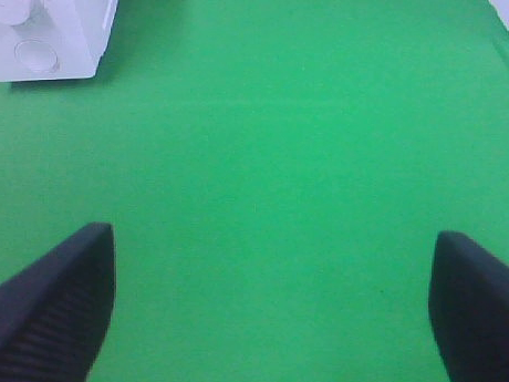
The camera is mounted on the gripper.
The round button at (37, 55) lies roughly 0.445 metres from the fingertips.
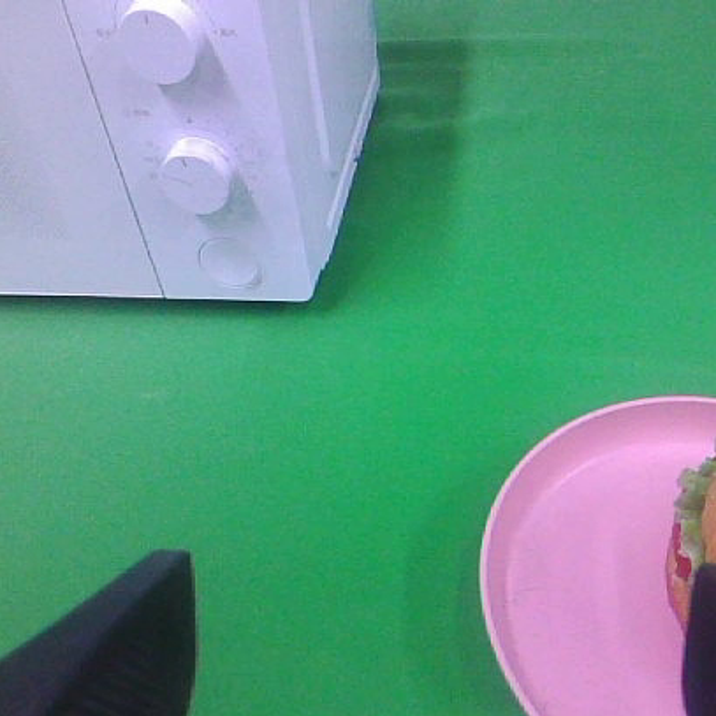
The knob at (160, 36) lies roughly 0.373 metres from the fingertips.
